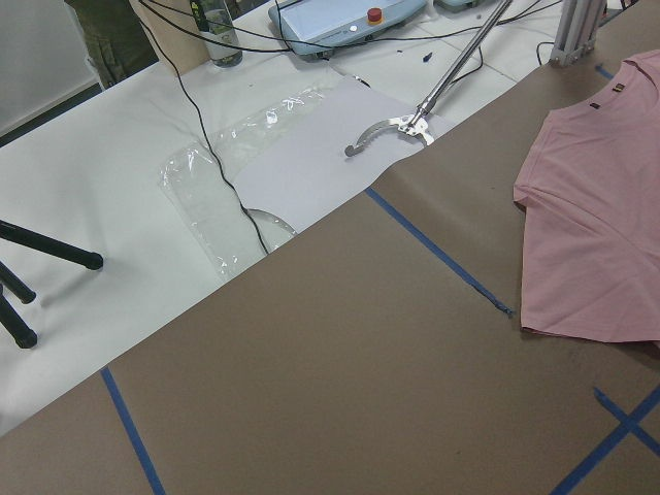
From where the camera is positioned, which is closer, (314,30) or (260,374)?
(260,374)

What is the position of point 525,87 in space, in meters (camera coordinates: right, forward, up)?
(0.294, 0.723, 0.246)

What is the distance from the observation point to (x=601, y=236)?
22.33 inches

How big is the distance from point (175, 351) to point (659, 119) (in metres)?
0.704

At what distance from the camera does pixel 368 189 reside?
2.160 ft

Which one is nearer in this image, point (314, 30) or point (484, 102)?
point (484, 102)

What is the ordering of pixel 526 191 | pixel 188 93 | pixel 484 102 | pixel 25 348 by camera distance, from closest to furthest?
1. pixel 526 191
2. pixel 25 348
3. pixel 484 102
4. pixel 188 93

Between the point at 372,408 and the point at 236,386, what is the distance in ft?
0.503

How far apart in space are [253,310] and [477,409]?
27.6cm

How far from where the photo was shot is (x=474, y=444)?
46.7 cm

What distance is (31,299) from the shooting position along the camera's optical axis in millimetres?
762

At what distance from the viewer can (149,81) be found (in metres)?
1.058

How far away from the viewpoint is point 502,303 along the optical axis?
0.541m

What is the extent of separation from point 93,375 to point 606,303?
0.591m

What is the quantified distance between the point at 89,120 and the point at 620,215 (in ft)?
3.250

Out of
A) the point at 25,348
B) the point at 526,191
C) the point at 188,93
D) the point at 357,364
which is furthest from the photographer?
the point at 188,93

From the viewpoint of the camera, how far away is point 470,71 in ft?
3.025

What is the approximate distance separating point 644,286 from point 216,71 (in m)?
0.898

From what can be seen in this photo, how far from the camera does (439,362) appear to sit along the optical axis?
0.516 m

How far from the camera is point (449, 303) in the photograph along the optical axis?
1.805 feet

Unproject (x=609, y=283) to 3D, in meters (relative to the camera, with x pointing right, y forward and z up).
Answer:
(0.312, 0.535, -0.037)

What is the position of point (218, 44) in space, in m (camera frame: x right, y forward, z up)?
(-0.240, 1.023, 0.439)

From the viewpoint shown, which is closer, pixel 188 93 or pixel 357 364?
pixel 357 364
